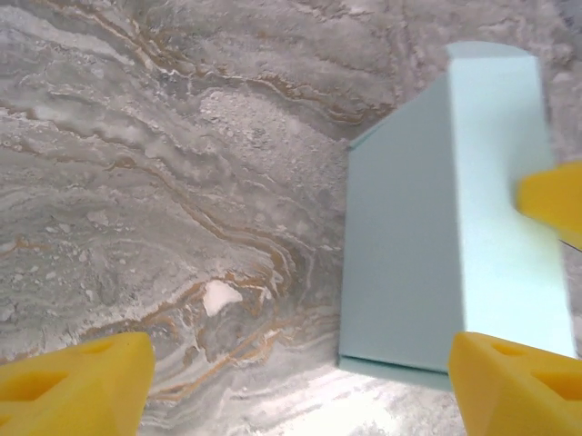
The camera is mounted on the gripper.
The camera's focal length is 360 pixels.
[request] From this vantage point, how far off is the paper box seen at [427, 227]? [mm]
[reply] about 164 millimetres
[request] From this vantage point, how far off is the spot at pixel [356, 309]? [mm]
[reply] about 214 millimetres
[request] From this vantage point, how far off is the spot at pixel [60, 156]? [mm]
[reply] about 185 millimetres
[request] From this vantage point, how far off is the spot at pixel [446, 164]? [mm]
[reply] about 160 millimetres
